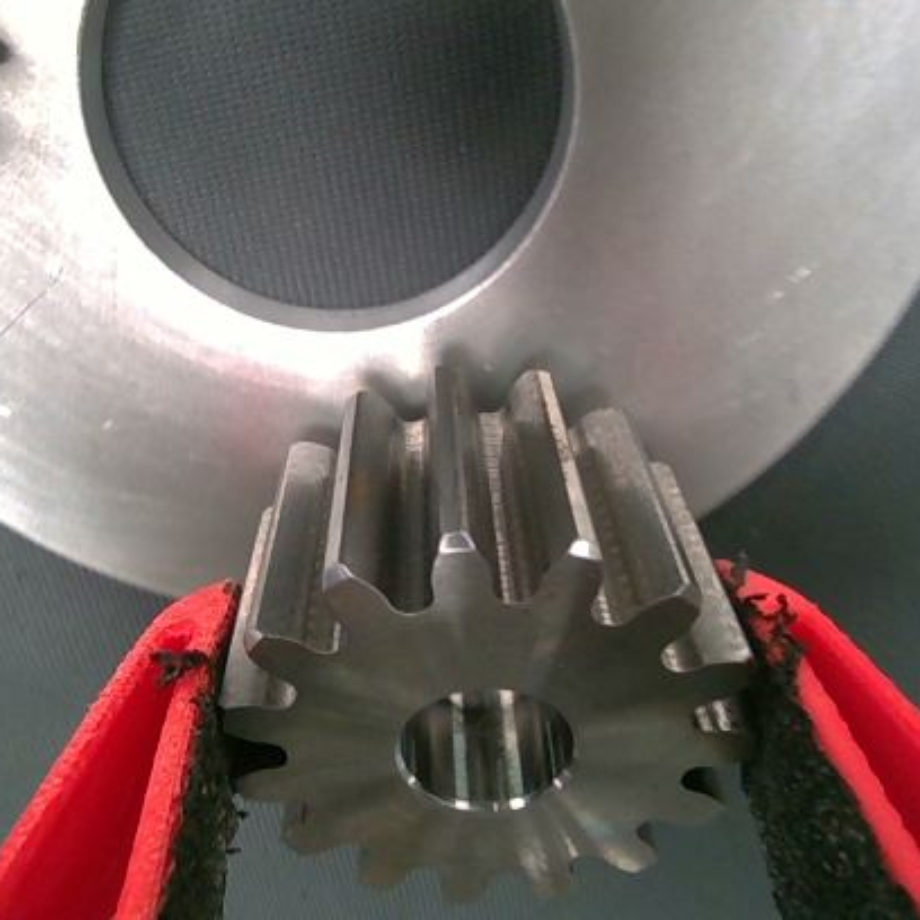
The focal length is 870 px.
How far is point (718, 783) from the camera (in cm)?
8.5
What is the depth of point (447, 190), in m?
0.10
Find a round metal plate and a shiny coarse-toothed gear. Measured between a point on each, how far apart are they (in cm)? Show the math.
Round metal plate: at (785, 80), depth ≈ 8.9 cm
Shiny coarse-toothed gear: at (490, 655), depth ≈ 7.4 cm
Gap in the image plane ≈ 6.3 cm
Depth gap = 8.9 - 7.4 = 1.5 cm
Straight-line distance = √(gap in the image plane² + depth gap²) = √(6.3² + 1.5²) = 6.5 cm
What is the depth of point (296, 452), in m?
0.10
